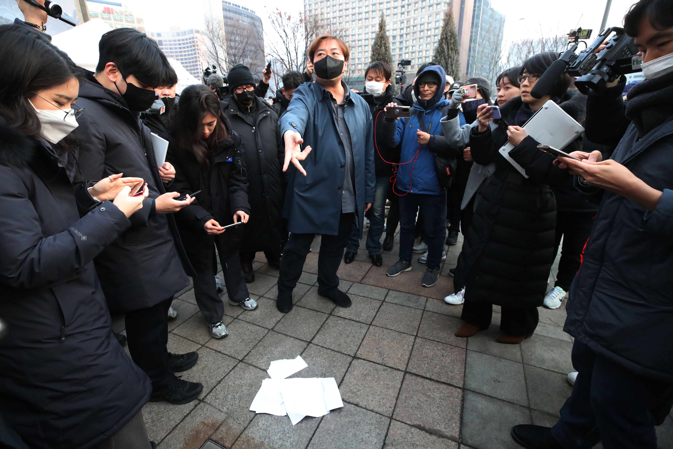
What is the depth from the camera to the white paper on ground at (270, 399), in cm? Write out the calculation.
Edge pixels: (249, 409), (285, 409)
Real span across the view: about 23.5 cm
Span in pixels = 285 - 249 = 36 px
Focal length: about 340 px
Distance = focal length * real span / span in pixels = 340 * 23.5 / 36 = 221.9 cm
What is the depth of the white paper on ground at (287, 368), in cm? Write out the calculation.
Edge pixels: (267, 372), (306, 363)
Real span across the view: about 29.4 cm
Span in pixels = sqrt((306 - 267)^2 + (372 - 363)^2) = 40 px
Distance = focal length * real span / span in pixels = 340 * 29.4 / 40 = 249.9 cm
